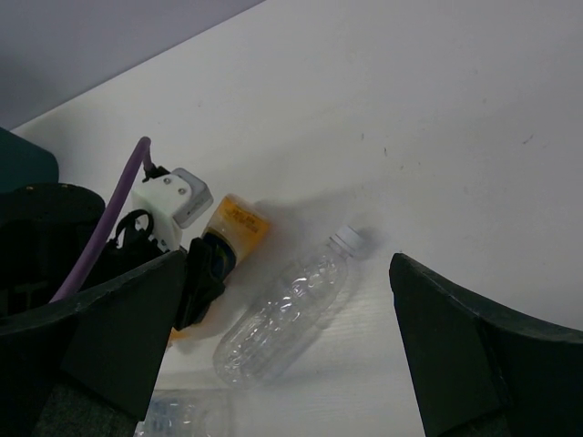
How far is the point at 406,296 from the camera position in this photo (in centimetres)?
12.6

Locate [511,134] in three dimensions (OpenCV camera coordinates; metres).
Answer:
(0.222, -0.085, 0.371)

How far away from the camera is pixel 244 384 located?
413 millimetres

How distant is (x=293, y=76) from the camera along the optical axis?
1.630 feet

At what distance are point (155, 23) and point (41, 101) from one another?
12.40 inches

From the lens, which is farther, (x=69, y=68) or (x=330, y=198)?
(x=69, y=68)

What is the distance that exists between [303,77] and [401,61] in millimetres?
130

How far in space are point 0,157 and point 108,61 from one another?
24.0 centimetres

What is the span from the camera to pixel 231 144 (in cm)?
50.9

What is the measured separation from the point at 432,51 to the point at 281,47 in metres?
0.21

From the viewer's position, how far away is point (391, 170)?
410mm

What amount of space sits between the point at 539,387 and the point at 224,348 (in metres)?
0.41

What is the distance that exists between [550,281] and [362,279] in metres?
0.18

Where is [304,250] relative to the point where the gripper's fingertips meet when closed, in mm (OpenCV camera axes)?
(12, 23, 278)

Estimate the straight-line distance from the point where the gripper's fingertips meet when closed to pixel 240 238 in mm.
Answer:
255

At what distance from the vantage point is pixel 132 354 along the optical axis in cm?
10.6

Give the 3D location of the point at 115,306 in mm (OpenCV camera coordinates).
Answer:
(-50, 25, 97)

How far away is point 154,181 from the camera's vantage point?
0.30 meters

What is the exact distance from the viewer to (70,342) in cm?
7.8

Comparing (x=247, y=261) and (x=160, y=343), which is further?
(x=247, y=261)

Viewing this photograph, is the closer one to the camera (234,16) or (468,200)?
(468,200)

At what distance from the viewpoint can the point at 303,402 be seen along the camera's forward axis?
384mm

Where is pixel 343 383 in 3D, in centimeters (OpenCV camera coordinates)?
(4.6, 17.6, 37.3)

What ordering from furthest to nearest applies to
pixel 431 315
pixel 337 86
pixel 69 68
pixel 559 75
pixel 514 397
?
pixel 69 68 → pixel 337 86 → pixel 559 75 → pixel 431 315 → pixel 514 397

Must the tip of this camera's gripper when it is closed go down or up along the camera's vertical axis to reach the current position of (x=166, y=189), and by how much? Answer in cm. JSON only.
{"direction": "up", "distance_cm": 4.1}

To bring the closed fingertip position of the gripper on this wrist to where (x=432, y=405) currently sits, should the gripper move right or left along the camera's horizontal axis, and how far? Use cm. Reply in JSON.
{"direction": "right", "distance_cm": 4.4}

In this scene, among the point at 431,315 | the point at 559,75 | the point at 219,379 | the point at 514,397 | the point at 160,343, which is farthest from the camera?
the point at 219,379
